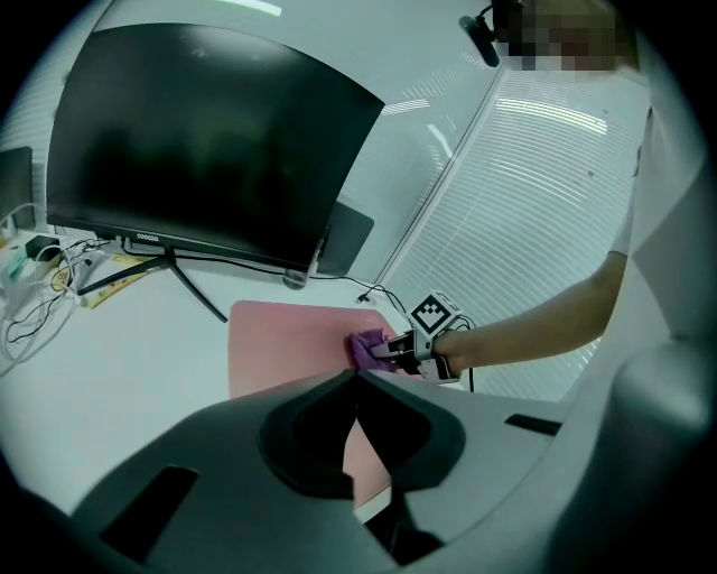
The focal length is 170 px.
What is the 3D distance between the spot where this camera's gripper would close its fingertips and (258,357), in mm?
231

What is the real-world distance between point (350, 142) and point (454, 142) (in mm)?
615

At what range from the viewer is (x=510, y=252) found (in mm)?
429

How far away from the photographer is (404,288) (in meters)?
0.734

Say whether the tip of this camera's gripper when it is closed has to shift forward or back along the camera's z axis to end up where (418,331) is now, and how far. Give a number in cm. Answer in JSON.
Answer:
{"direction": "forward", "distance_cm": 16.8}

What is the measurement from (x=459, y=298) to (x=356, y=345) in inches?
16.67

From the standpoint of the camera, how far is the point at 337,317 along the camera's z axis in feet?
1.463

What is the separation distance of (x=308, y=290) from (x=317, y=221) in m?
0.240

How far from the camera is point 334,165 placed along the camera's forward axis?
0.827 feet

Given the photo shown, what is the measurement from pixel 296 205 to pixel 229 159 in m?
0.130

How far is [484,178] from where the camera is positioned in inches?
19.39

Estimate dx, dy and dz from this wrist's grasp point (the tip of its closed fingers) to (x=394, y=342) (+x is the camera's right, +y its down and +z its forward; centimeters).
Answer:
(6.4, 5.2, 19.7)

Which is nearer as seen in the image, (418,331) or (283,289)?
(418,331)

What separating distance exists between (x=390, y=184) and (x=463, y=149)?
406 mm

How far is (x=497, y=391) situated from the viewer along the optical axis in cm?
39.3

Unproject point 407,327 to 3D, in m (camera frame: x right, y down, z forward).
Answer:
(0.180, 0.148, 0.585)

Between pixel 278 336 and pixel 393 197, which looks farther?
pixel 393 197

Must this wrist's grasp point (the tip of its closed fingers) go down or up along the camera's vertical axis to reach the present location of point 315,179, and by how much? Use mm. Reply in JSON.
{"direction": "up", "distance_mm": 234}

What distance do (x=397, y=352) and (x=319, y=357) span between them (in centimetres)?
14.9

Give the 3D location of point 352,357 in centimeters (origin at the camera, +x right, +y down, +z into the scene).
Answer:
(-1.0, 15.4, 35.4)

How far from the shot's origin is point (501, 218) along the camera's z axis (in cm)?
45.2

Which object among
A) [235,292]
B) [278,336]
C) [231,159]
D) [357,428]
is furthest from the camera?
[235,292]

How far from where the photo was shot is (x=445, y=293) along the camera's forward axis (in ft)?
1.945

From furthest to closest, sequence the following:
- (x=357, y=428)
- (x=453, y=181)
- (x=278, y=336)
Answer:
(x=453, y=181) > (x=278, y=336) > (x=357, y=428)

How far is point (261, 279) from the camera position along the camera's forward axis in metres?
0.417

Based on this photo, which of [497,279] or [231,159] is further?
[497,279]

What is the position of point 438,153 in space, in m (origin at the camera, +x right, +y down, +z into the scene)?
(0.322, -0.530, 0.528)
